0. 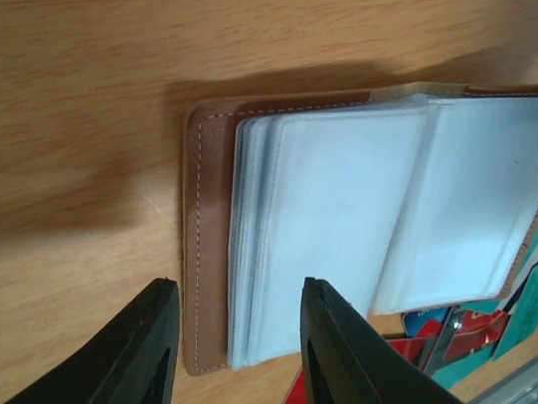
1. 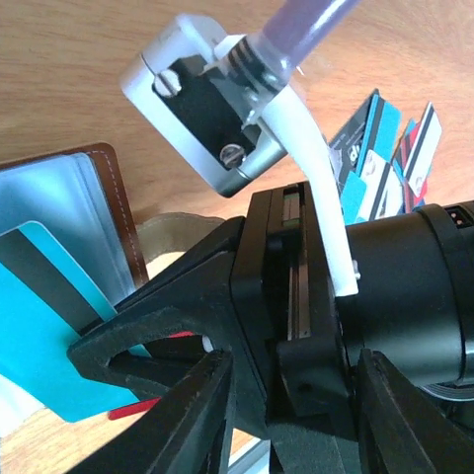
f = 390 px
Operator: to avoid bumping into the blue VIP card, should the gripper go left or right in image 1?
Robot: right
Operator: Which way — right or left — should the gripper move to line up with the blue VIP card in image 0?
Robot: right
